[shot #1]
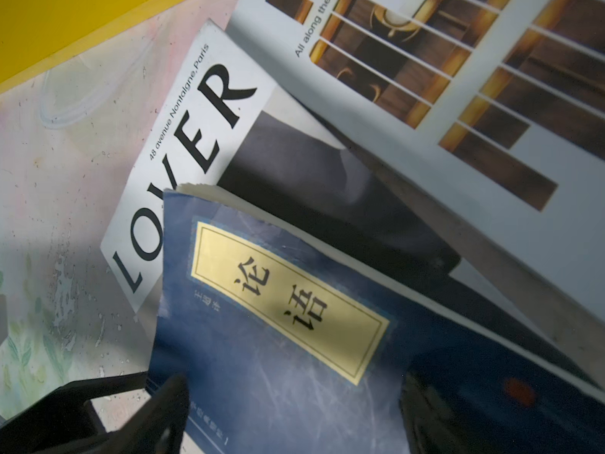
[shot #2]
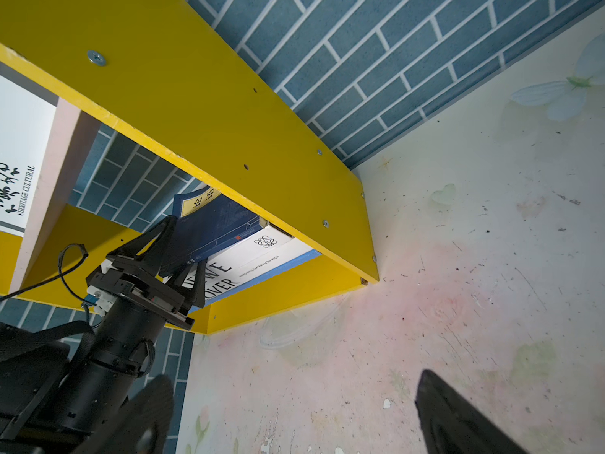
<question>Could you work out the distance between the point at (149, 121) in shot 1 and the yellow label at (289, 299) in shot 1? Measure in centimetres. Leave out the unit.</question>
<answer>21.4</answer>
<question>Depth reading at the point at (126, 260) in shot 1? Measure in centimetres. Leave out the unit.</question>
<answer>18.6</answer>
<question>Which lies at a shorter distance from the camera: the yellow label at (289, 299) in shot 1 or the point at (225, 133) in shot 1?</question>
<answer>yellow label at (289, 299) in shot 1</answer>
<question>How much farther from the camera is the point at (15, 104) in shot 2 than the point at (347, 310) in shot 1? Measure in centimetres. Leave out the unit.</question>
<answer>9.4</answer>
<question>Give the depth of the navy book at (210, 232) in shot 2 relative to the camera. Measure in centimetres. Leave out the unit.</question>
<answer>34.7</answer>
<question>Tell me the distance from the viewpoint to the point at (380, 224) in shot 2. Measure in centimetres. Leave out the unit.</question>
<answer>46.1</answer>
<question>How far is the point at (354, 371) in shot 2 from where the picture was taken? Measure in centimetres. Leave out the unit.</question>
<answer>38.8</answer>
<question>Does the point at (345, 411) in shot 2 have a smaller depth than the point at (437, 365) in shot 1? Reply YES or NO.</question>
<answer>NO</answer>
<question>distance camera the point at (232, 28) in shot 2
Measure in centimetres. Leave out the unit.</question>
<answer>38.0</answer>
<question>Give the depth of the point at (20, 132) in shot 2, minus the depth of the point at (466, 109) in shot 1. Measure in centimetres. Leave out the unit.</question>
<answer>9.3</answer>
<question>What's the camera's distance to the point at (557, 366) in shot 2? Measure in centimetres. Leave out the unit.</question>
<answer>26.0</answer>
